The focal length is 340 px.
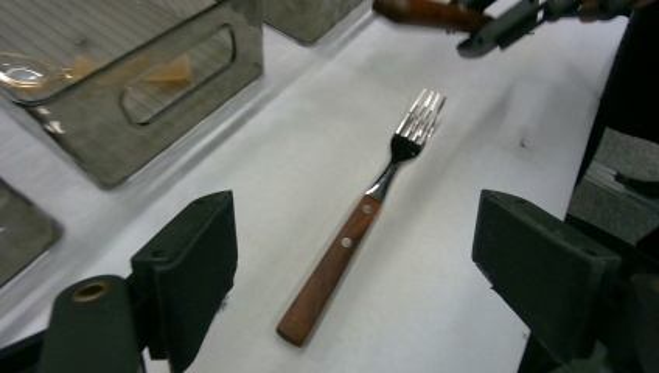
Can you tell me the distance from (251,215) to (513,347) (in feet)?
0.563

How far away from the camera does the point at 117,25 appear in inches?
11.16

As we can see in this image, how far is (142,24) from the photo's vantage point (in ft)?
0.947

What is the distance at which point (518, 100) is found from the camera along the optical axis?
298 millimetres

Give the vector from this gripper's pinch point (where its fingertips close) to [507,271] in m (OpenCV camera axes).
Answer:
(0.036, 0.014, -0.027)

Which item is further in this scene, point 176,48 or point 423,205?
point 423,205

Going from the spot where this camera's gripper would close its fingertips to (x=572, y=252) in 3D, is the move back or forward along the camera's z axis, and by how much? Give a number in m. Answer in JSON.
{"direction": "back", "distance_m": 0.047}

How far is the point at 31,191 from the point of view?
203mm

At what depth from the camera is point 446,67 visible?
12.16 inches

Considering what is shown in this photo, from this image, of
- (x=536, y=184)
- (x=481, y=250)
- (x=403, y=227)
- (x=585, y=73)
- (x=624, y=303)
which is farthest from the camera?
(x=585, y=73)

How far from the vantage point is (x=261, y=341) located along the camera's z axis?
0.579 feet

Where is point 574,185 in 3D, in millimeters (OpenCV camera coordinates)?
(188, -1, 256)

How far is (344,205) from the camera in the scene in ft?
0.732

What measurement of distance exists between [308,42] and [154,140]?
16.0 cm

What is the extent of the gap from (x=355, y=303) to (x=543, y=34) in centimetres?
35.4

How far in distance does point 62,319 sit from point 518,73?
36.8 centimetres

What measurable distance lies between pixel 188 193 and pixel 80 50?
16.3cm

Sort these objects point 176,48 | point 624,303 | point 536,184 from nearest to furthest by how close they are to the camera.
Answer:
point 624,303, point 176,48, point 536,184

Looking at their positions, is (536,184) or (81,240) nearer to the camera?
(81,240)

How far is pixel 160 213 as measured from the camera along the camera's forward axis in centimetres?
20.6

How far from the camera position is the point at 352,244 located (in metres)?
0.199

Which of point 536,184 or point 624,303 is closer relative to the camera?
point 624,303

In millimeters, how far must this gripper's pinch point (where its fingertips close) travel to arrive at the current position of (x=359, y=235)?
93

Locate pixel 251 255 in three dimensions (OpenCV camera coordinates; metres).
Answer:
(-0.046, 0.040, 0.199)

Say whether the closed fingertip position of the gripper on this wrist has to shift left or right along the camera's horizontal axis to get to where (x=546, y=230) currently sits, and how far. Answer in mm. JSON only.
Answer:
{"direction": "right", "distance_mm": 38}

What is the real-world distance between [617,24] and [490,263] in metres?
0.457

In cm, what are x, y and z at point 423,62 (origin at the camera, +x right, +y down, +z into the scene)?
(8.6, -11.4, 30.8)
